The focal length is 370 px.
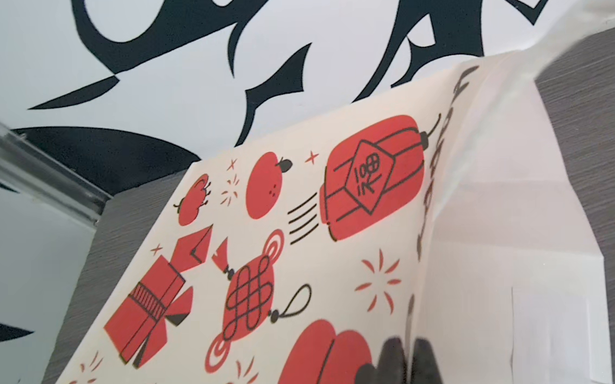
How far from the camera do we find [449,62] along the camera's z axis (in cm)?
39.7

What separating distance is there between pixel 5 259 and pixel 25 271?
23mm

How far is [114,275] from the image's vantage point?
1.484 feet

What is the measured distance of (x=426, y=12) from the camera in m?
0.356

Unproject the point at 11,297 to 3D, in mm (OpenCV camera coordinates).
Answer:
(-297, 99, 493)

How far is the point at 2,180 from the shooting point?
1.665 feet

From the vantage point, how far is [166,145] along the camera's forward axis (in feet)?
1.672

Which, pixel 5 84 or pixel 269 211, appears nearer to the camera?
pixel 269 211

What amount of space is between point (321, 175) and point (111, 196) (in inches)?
18.13

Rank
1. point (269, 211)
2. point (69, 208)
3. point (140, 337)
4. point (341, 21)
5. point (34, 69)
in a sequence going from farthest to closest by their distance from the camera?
point (69, 208), point (34, 69), point (341, 21), point (140, 337), point (269, 211)

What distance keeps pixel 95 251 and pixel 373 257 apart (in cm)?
42.1

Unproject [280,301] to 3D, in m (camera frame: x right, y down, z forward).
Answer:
(-0.009, 0.046, 0.180)

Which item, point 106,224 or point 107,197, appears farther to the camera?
point 107,197

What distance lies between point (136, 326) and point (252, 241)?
9.7 cm

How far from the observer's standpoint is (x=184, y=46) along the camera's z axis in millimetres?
404

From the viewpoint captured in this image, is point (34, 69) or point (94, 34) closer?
point (94, 34)

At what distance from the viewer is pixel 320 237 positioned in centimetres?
17.9

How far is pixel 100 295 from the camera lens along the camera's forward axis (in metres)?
0.446

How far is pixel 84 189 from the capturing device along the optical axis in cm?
55.6

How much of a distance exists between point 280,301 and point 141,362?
0.107m

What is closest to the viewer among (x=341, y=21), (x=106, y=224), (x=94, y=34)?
(x=341, y=21)

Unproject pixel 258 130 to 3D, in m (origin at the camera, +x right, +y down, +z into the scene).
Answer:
(-0.055, -0.075, 0.485)

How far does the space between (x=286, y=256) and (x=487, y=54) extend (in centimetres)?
34.4
